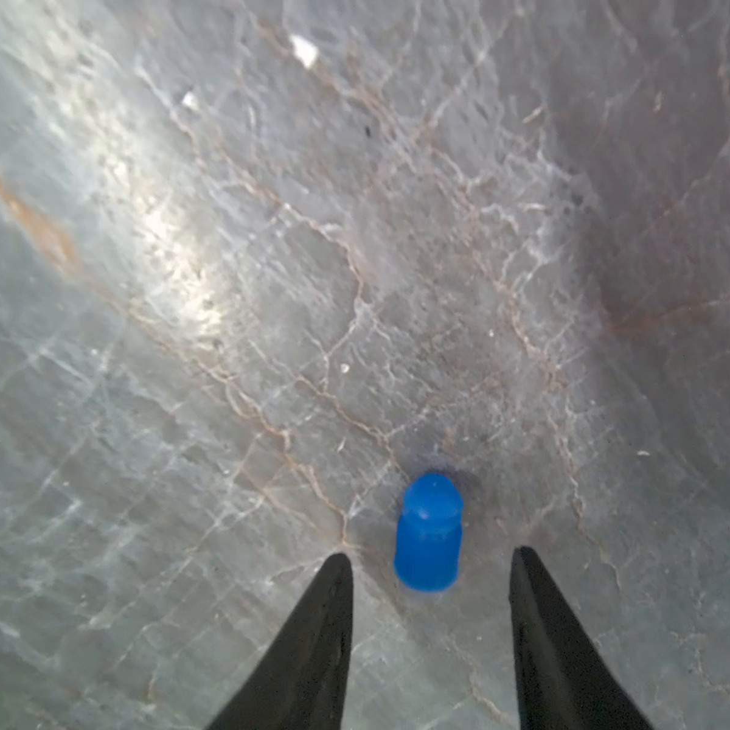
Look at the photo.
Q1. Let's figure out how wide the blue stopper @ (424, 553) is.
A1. ~0.6 inches

